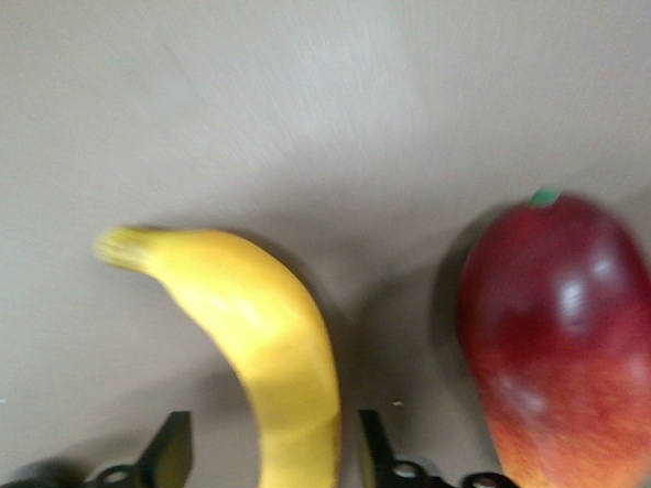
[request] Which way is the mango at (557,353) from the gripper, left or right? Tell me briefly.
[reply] Compared with the jaws, the mango at (557,353) is off to the right.
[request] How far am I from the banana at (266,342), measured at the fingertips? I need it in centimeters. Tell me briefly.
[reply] Straight-line range from the fingertips to the banana at (266,342): 3.7 centimeters.
